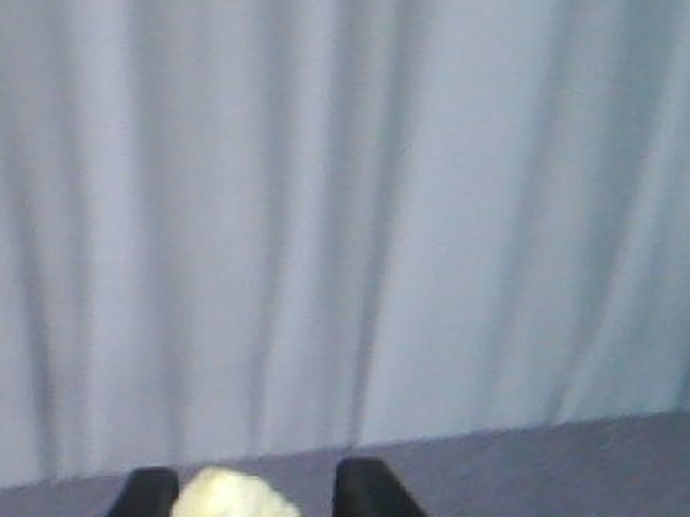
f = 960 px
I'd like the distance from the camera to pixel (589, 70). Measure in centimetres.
roughly 69.8 centimetres
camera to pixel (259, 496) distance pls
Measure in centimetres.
roughly 10.0 centimetres
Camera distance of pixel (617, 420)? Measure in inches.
roughly 33.9 inches
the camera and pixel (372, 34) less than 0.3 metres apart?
no
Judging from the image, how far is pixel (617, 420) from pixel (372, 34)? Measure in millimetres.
roughly 428 millimetres
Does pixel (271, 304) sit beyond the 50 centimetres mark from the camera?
yes
